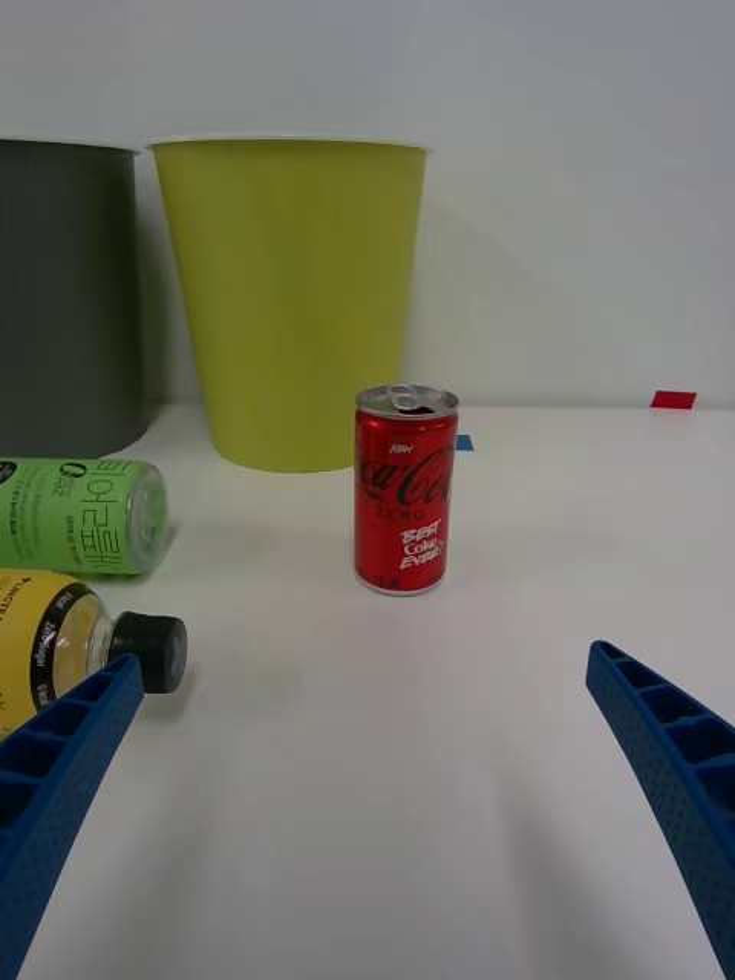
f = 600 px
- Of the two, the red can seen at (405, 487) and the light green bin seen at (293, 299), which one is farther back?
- the light green bin
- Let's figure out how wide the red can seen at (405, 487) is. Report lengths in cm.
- around 5.0 cm
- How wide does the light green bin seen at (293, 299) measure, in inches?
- around 6.6 in
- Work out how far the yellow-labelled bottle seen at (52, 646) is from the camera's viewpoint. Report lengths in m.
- around 0.219 m
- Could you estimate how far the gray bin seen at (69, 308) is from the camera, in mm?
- around 432 mm
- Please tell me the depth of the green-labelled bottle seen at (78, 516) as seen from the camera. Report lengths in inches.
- around 12.1 in
